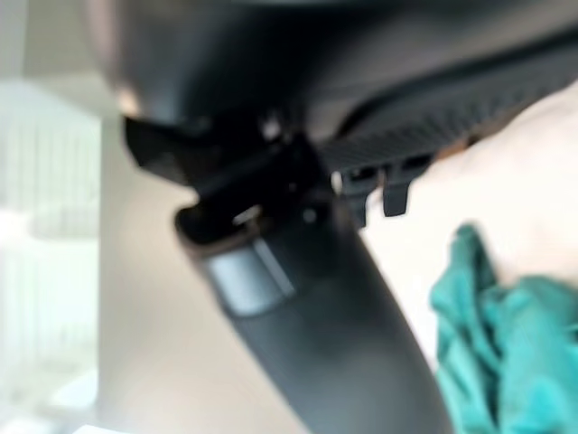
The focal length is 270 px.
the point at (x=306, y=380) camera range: 7.2 centimetres
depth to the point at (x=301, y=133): 6.3 centimetres
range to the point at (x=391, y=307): 7.7 centimetres
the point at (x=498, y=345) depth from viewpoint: 25.0 centimetres
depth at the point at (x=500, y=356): 24.6 centimetres
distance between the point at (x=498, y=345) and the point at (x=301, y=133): 29.7 centimetres
